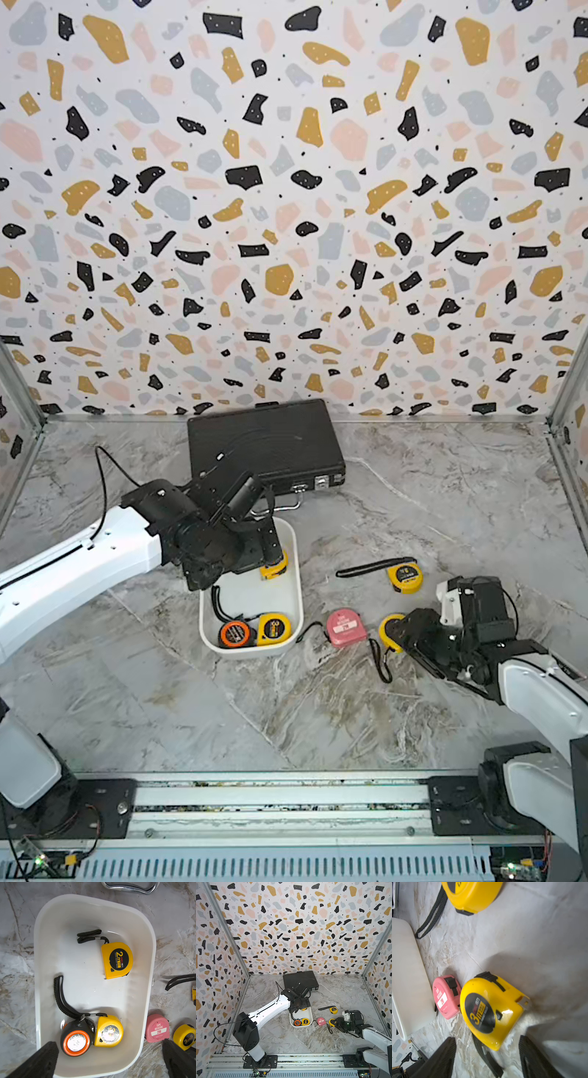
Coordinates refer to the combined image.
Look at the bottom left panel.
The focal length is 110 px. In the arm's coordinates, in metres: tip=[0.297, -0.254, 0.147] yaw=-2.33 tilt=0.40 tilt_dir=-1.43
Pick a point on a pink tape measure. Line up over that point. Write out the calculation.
Pink tape measure: pixel (157, 1029)
Where the gripper would land: (93, 999)
Offset right in the picture ≈ 0.139 m
Offset up in the picture ≈ -0.069 m
Picture right, in the arm's axes = (cos(yaw), sin(yaw)) = (cos(-2.33), sin(-2.33)) = (-0.688, -0.725)
Picture up, in the arm's axes = (-sin(yaw), cos(yaw)) = (0.725, -0.688)
Move = offset right × picture right + offset up × picture up = 0.139 × (-0.688, -0.725) + (-0.069) × (0.725, -0.688) = (-0.146, -0.053) m
Goal = tip + move = (0.297, -0.254) + (-0.146, -0.053) = (0.151, -0.307) m
Length of the move = √((-0.146)² + (-0.053)²) = 0.155 m
Lined up already (within 0.02 m)? 0.155 ≥ 0.02, so no
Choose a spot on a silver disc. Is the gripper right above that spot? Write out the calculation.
Silver disc: pixel (109, 1031)
Where the gripper would land: (93, 999)
Offset right in the picture ≈ 0.025 m
Offset up in the picture ≈ -0.053 m
Picture right, in the arm's axes = (cos(yaw), sin(yaw)) = (cos(-2.33), sin(-2.33)) = (-0.688, -0.725)
Picture up, in the arm's axes = (-sin(yaw), cos(yaw)) = (0.725, -0.688)
Move = offset right × picture right + offset up × picture up = 0.025 × (-0.688, -0.725) + (-0.053) × (0.725, -0.688) = (-0.056, 0.018) m
Goal = tip + move = (0.297, -0.254) + (-0.056, 0.018) = (0.241, -0.236) m
Length of the move = √((-0.056)² + 0.018²) = 0.059 m
Lined up (within 0.02 m)? 0.059 ≥ 0.02, so no
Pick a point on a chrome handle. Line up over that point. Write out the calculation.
Chrome handle: pixel (128, 888)
Where the gripper would land: (93, 999)
Offset right in the picture ≈ 0.065 m
Offset up in the picture ≈ 0.191 m
Picture right, in the arm's axes = (cos(yaw), sin(yaw)) = (cos(-2.33), sin(-2.33)) = (-0.688, -0.725)
Picture up, in the arm's axes = (-sin(yaw), cos(yaw)) = (0.725, -0.688)
Move = offset right × picture right + offset up × picture up = 0.065 × (-0.688, -0.725) + 0.191 × (0.725, -0.688) = (0.094, -0.179) m
Goal = tip + move = (0.297, -0.254) + (0.094, -0.179) = (0.391, -0.433) m
Length of the move = √(0.094² + (-0.179)²) = 0.202 m
Lined up already (within 0.02 m)? 0.202 ≥ 0.02, so no
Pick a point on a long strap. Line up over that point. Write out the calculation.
Long strap: pixel (188, 978)
Where the gripper would land: (93, 999)
Offset right in the picture ≈ 0.229 m
Offset up in the picture ≈ 0.036 m
Picture right, in the arm's axes = (cos(yaw), sin(yaw)) = (cos(-2.33), sin(-2.33)) = (-0.688, -0.725)
Picture up, in the arm's axes = (-sin(yaw), cos(yaw)) = (0.725, -0.688)
Move = offset right × picture right + offset up × picture up = 0.229 × (-0.688, -0.725) + 0.036 × (0.725, -0.688) = (-0.131, -0.191) m
Goal = tip + move = (0.297, -0.254) + (-0.131, -0.191) = (0.166, -0.445) m
Length of the move = √((-0.131)² + (-0.191)²) = 0.232 m
Lined up already (within 0.02 m)? 0.232 ≥ 0.02, so no
